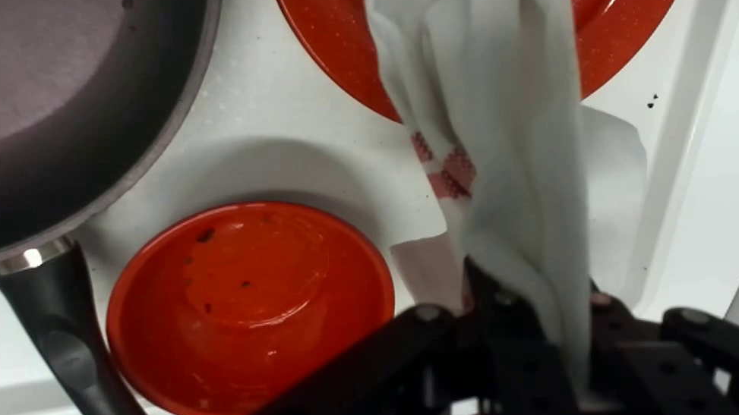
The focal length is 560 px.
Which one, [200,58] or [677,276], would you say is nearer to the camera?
[200,58]

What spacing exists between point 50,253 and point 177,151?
0.281 ft

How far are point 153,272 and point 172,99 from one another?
11.8 cm

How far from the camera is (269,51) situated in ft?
1.055

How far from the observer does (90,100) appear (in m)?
0.299

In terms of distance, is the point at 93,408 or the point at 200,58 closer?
the point at 200,58

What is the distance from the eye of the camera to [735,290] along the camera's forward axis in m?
0.522

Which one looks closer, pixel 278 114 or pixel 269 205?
pixel 269 205

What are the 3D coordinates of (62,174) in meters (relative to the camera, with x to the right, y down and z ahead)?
(-0.146, -0.016, 0.280)

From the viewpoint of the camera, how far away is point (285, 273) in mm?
388

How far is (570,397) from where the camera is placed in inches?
3.45

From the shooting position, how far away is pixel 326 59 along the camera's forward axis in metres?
0.306

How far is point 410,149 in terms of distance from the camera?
1.201 feet

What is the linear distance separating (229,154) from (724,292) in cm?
47.7

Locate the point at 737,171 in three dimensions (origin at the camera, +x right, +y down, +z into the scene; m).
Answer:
(0.312, -0.031, 0.450)

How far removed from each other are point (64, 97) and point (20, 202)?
2.32 inches

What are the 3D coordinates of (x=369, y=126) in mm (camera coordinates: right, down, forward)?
(0, -51, 353)

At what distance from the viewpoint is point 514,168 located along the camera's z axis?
5.48 inches

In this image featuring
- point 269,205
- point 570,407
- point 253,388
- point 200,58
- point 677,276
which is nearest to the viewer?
point 570,407

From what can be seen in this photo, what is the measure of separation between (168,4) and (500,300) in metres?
0.235

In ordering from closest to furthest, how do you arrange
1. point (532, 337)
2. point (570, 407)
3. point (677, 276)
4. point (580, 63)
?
point (570, 407)
point (532, 337)
point (580, 63)
point (677, 276)

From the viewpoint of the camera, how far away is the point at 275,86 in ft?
1.087

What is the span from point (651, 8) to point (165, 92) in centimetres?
28.3
